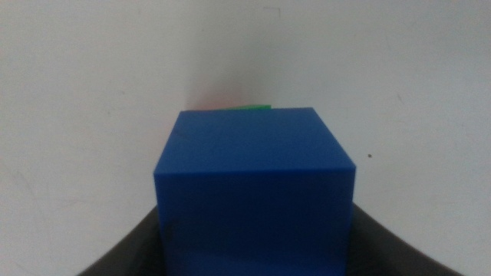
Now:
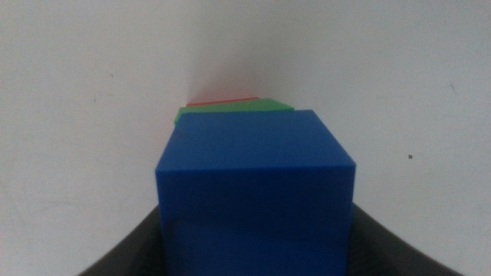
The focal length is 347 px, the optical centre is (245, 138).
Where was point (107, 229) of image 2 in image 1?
[117, 223]
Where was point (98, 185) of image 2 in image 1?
[110, 184]
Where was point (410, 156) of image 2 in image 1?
[369, 155]
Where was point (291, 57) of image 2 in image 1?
[269, 76]
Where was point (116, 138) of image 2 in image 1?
[126, 144]
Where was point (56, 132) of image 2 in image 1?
[76, 140]
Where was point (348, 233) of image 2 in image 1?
on the gripper
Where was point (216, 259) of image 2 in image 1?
moved
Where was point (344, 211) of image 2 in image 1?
on the gripper
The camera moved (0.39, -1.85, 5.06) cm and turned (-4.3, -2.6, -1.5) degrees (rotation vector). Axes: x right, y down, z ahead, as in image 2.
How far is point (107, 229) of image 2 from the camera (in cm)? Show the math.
Match in image 1: (117, 223)
Lens distortion: small
With the camera's turn undone = (117, 223) rotated by (4.3, 2.6, 1.5) degrees = (135, 192)
Disparity in y = 192 − 229 = -37 px
Pixels from centre = 192 − 138 = 54 px
Depth = (focal length × move down − pixels from centre × move ahead) ÷ disparity = (347 × (-1.85) − 54 × 5.06) ÷ (-37) = (-641.95 − 273.24) ÷ (-37) = -915.19 ÷ (-37) = 24.7 cm
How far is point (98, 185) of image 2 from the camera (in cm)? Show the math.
Match in image 1: (110, 184)
Lens distortion: small
With the camera's turn undone = (110, 184) rotated by (4.3, 2.6, 1.5) degrees = (128, 154)
Disparity in y = 154 − 185 = -31 px
Pixels from centre = 154 − 138 = 16 px
Depth = (focal length × move down − pixels from centre × move ahead) ÷ disparity = (347 × (-1.85) − 16 × 5.06) ÷ (-31) = (-641.95 − 80.96) ÷ (-31) = -722.91 ÷ (-31) = 23.3 cm
